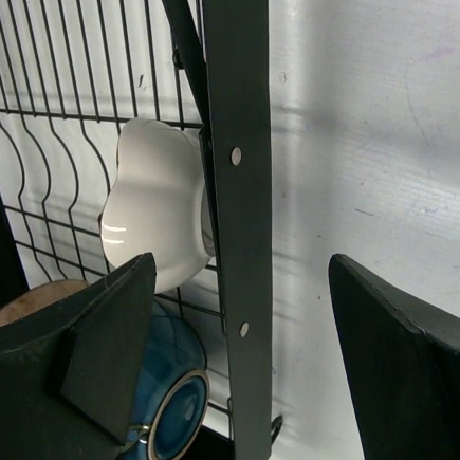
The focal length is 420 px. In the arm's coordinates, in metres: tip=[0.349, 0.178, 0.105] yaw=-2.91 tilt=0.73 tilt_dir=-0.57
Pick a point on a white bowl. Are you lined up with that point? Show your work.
White bowl: at (155, 212)
Going straight down, the gripper lands at: (340, 188)
Error right in the picture ≈ -0.069 m
Error up in the picture ≈ -0.005 m
Picture right, in the arm's axes = (cos(yaw), sin(yaw)) = (cos(-2.91), sin(-2.91)) = (-0.973, -0.230)
Picture up, in the arm's axes = (-sin(yaw), cos(yaw)) = (0.230, -0.973)
Move = error right × picture right + error up × picture up = -0.069 × (-0.973, -0.230) + (-0.005) × (0.230, -0.973) = (0.066, 0.021) m
Target = tip + move = (0.349, 0.178) + (0.066, 0.021) = (0.415, 0.199) m
Length of the move = √(0.066² + 0.021²) = 0.069 m
Lined up (within 0.02 m)? 0.069 ≥ 0.02, so no
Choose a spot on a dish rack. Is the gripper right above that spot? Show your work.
Dish rack: at (33, 52)
Going straight down, the gripper lands at: (340, 188)
Error right in the picture ≈ -0.239 m
Error up in the picture ≈ 0.070 m
Picture right, in the arm's axes = (cos(yaw), sin(yaw)) = (cos(-2.91), sin(-2.91)) = (-0.973, -0.230)
Picture up, in the arm's axes = (-sin(yaw), cos(yaw)) = (0.230, -0.973)
Move = error right × picture right + error up × picture up = -0.239 × (-0.973, -0.230) + 0.070 × (0.230, -0.973) = (0.249, -0.013) m
Target = tip + move = (0.349, 0.178) + (0.249, -0.013) = (0.598, 0.165) m
Length of the move = √(0.249² + (-0.013)²) = 0.249 m
Lined up (within 0.02 m)? 0.249 ≥ 0.02, so no
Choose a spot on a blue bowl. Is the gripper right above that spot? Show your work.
Blue bowl: at (171, 390)
Going straight down, the gripper lands at: (340, 188)
Error right in the picture ≈ -0.073 m
Error up in the picture ≈ -0.125 m
Picture right, in the arm's axes = (cos(yaw), sin(yaw)) = (cos(-2.91), sin(-2.91)) = (-0.973, -0.230)
Picture up, in the arm's axes = (-sin(yaw), cos(yaw)) = (0.230, -0.973)
Move = error right × picture right + error up × picture up = -0.073 × (-0.973, -0.230) + (-0.125) × (0.230, -0.973) = (0.042, 0.138) m
Target = tip + move = (0.349, 0.178) + (0.042, 0.138) = (0.391, 0.316) m
Length of the move = √(0.042² + 0.138²) = 0.144 m
Lined up (within 0.02 m)? 0.144 ≥ 0.02, so no
